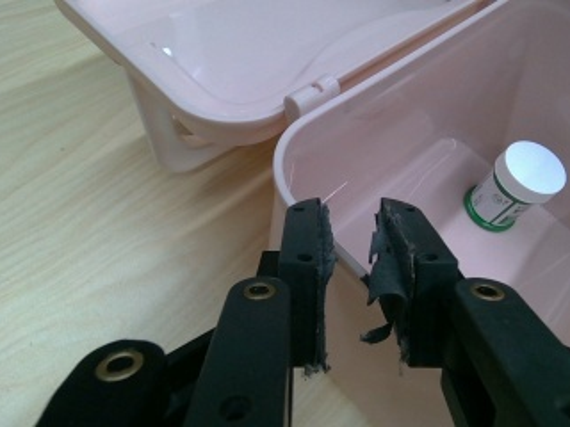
If you measured straight from the spot at 29,34 to the spot at 414,77 with a ruler, what would you get (millimeters)?
299 millimeters
The spot at 294,230 — depth (millimeters)?
88 millimeters
Where along the depth axis is the spot at 29,34, counting from the camera (millimeters)?
311 millimeters
distance from camera to the spot at 141,155 (millimeters)?
268 millimeters
